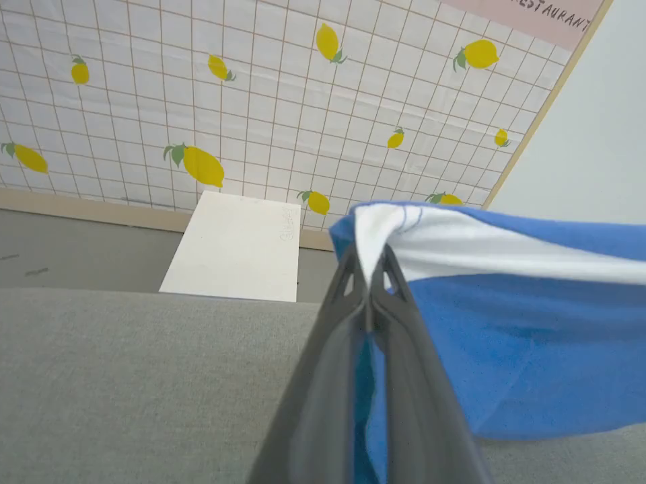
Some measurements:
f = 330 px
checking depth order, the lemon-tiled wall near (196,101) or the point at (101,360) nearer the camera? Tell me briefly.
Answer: The point at (101,360) is nearer the lens.
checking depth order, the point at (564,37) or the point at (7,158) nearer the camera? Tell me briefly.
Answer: The point at (564,37) is nearer the lens.
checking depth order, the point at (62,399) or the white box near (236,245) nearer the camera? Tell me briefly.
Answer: The point at (62,399) is nearer the lens.
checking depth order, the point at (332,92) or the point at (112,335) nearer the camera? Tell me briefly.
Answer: The point at (112,335) is nearer the lens.
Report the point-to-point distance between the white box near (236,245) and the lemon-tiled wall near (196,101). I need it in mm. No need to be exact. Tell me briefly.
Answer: Somewhere around 278 mm.
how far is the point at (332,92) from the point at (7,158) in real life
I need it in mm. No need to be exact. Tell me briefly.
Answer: Estimated: 666 mm.
